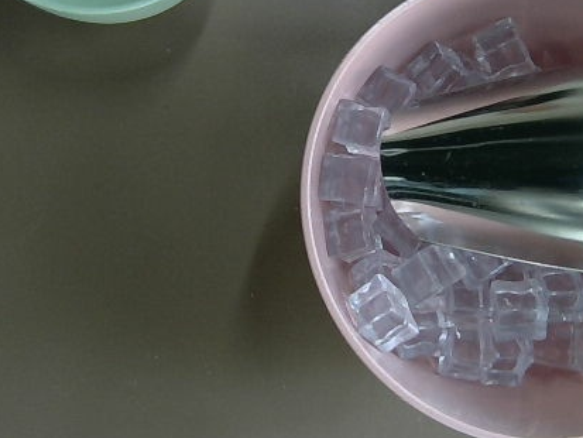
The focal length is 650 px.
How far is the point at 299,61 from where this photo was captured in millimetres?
362

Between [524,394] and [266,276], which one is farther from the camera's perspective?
[266,276]

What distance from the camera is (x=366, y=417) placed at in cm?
34.6

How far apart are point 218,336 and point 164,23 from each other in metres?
0.17

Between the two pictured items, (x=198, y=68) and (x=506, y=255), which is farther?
(x=198, y=68)

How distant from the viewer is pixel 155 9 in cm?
31.9

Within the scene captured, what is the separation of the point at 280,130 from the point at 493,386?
0.562 ft

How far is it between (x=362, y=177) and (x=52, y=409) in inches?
7.65

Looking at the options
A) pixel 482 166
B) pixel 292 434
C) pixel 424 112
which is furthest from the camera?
pixel 292 434

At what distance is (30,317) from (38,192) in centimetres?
6.3

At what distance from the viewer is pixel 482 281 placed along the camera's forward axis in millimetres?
294

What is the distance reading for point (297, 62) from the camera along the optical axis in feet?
1.19

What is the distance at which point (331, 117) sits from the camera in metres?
0.28

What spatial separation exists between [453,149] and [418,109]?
2.9 centimetres

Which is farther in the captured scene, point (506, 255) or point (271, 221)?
point (271, 221)

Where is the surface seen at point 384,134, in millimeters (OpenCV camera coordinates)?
(40, -36, 279)

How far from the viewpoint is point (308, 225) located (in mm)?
255

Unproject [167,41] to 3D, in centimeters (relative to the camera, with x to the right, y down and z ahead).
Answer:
(-6.8, -9.7, 36.1)

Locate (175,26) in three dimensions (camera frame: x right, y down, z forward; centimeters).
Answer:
(-6.3, -10.6, 36.2)

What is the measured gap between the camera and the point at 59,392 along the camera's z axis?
1.126 feet

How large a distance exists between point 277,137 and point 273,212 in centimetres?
4.1

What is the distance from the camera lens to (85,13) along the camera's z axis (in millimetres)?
301

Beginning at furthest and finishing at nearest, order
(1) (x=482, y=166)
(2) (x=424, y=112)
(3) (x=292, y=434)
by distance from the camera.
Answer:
1. (3) (x=292, y=434)
2. (2) (x=424, y=112)
3. (1) (x=482, y=166)
